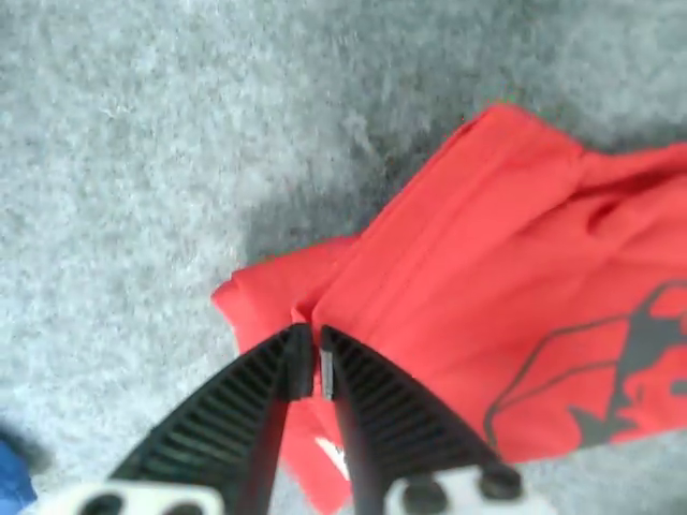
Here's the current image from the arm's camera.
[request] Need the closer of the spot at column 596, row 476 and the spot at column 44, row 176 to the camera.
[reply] the spot at column 44, row 176
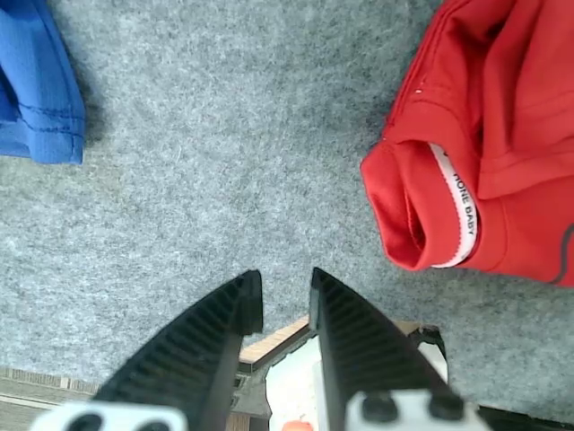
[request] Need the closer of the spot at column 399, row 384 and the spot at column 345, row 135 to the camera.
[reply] the spot at column 399, row 384
